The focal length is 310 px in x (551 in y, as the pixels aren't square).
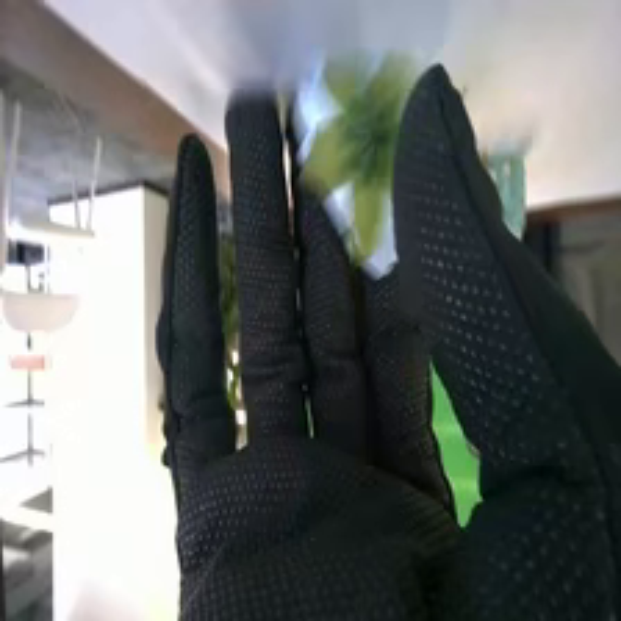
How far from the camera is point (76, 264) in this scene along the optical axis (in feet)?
10.088

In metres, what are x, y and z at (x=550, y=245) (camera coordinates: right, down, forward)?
(0.468, -0.070, 0.614)

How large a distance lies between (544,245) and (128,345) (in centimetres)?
327.4

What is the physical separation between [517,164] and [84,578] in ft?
13.012

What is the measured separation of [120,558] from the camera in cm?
298.7

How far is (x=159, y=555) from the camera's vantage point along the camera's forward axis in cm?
297.1

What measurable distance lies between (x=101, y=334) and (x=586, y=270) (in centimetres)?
356.7

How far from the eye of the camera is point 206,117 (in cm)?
11.0

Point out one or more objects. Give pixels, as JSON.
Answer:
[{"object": "green-and-white flower", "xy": [367, 131]}]

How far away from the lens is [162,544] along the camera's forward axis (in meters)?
2.969

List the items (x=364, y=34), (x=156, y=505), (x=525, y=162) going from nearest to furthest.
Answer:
1. (x=364, y=34)
2. (x=525, y=162)
3. (x=156, y=505)

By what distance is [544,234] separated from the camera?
615 millimetres

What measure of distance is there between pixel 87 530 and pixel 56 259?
1.545m

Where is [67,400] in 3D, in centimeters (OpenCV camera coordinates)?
(-243.4, 51.4, 307.5)

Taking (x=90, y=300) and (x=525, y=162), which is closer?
(x=525, y=162)

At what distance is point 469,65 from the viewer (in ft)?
0.322

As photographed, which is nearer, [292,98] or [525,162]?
[292,98]

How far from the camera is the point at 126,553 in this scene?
9.794 feet
